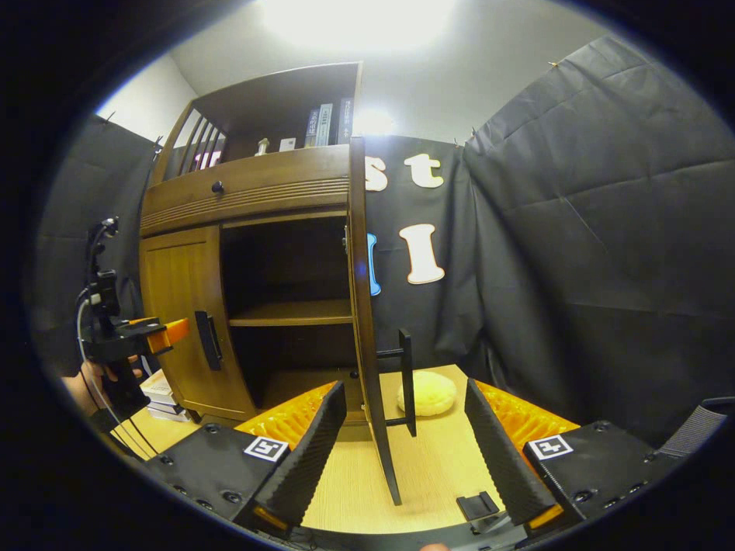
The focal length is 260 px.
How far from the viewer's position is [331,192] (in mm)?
449

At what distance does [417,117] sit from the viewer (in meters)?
1.35

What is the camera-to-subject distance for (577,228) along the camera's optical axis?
509mm

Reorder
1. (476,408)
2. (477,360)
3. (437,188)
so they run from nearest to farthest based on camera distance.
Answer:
(476,408), (477,360), (437,188)

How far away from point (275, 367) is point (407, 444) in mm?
605

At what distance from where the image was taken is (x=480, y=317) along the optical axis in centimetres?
110.2

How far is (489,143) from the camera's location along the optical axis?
984 mm

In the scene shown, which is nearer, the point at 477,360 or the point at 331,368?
the point at 331,368

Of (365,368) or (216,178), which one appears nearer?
(365,368)

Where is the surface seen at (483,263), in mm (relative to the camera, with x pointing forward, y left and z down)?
(1082, -541, -67)

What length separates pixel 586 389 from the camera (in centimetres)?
47.3

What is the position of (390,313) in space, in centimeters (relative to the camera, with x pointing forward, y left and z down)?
(116.1, -10.8, 20.6)

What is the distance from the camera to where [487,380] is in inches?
39.27

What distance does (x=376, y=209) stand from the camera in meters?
1.22

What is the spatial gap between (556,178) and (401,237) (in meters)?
0.78

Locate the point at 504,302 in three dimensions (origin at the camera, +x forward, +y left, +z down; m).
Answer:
(0.933, -0.572, 0.129)

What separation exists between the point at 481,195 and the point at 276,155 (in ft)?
3.47

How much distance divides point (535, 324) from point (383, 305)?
68.4 cm

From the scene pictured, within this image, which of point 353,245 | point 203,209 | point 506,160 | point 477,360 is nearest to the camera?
point 353,245

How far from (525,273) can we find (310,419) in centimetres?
97.4

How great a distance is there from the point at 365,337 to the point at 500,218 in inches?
40.08

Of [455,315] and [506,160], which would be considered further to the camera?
[455,315]

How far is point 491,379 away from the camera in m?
0.96
